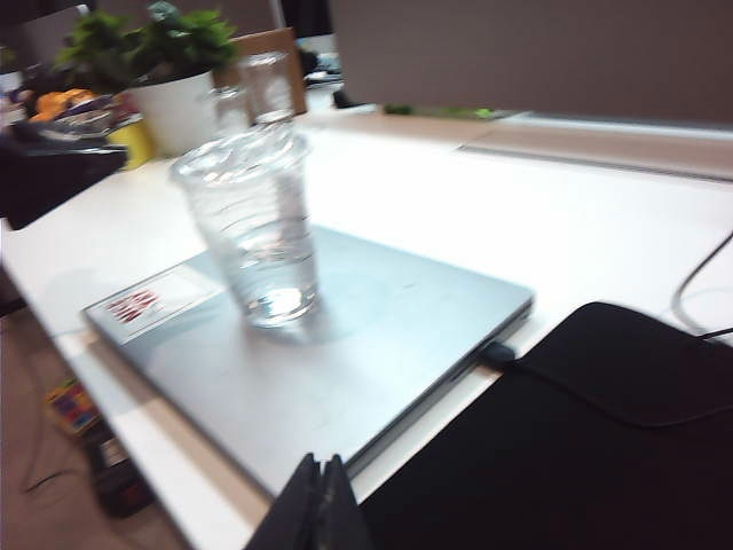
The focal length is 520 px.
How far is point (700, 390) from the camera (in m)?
0.292
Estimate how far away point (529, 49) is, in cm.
75.5
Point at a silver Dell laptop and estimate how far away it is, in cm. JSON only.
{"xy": [326, 384], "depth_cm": 32.4}
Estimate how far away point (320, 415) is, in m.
0.301
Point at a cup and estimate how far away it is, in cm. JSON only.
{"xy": [241, 180], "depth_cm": 32.8}
